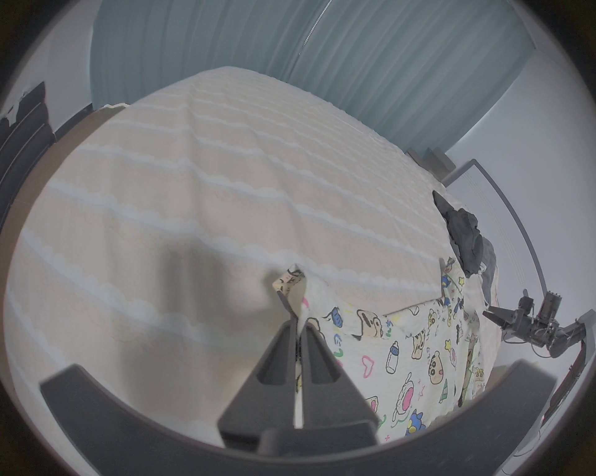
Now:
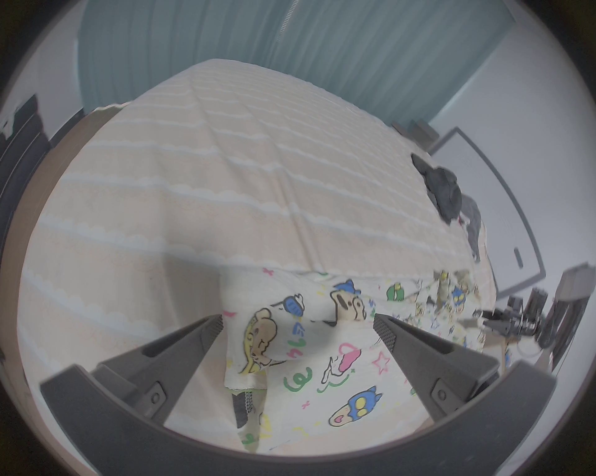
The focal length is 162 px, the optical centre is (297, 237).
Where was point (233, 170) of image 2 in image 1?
[225, 270]
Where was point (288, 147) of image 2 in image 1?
[311, 209]
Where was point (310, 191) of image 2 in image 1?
[340, 294]
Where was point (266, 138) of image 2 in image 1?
[280, 193]
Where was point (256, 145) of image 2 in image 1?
[265, 209]
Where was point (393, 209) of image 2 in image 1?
[425, 285]
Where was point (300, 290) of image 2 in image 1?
moved
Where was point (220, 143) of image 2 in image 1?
[209, 206]
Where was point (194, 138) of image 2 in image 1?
[170, 195]
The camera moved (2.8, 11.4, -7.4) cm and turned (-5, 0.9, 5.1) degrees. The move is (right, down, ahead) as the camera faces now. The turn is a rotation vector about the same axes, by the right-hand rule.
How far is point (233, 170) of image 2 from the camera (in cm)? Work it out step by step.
Match in image 1: (225, 270)
Lens distortion: too large to triangulate
Estimated depth ~ 20.2 cm
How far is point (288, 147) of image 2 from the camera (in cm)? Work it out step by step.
Match in image 1: (311, 209)
Lens distortion: too large to triangulate
Estimated depth ~ 28.1 cm
